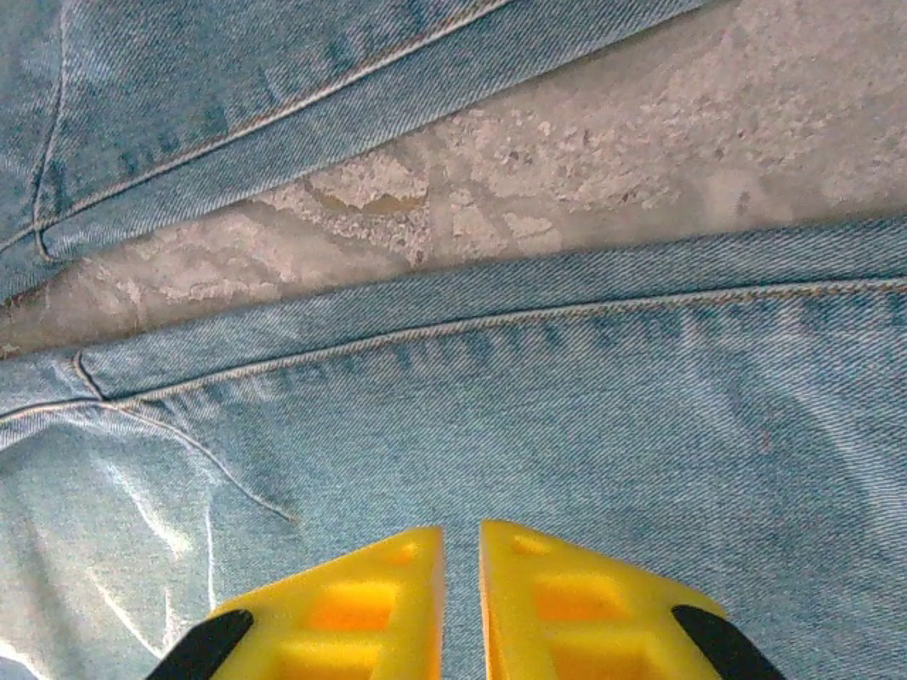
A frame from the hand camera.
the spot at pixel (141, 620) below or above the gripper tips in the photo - Below.
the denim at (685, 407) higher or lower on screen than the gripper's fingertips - Higher.
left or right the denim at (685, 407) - Right.
